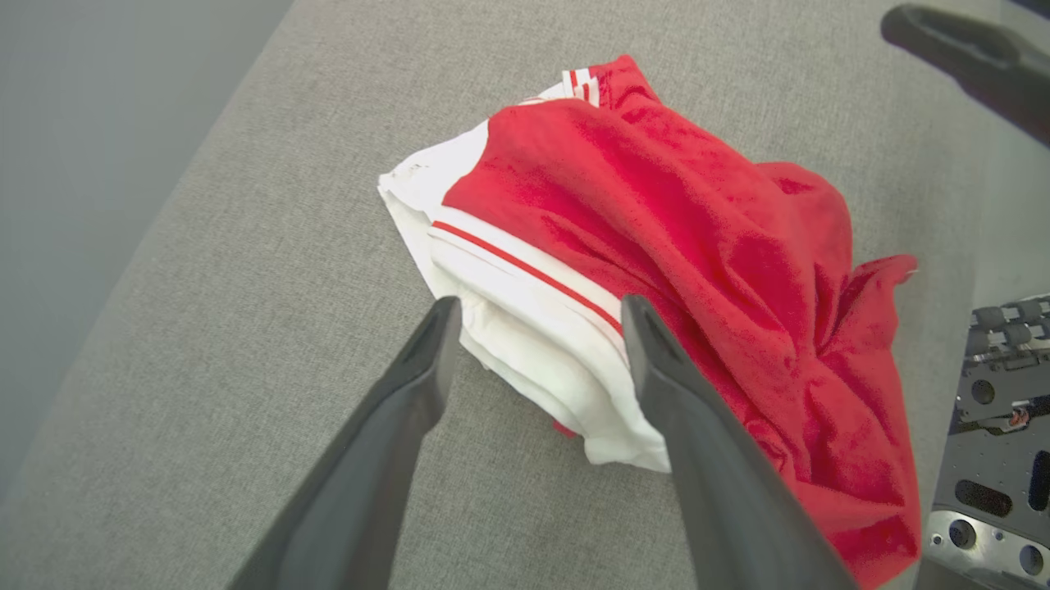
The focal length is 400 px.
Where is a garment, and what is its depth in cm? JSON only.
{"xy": [696, 214], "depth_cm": 14.7}
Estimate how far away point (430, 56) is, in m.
0.25
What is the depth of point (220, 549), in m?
0.19
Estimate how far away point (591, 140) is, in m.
0.17
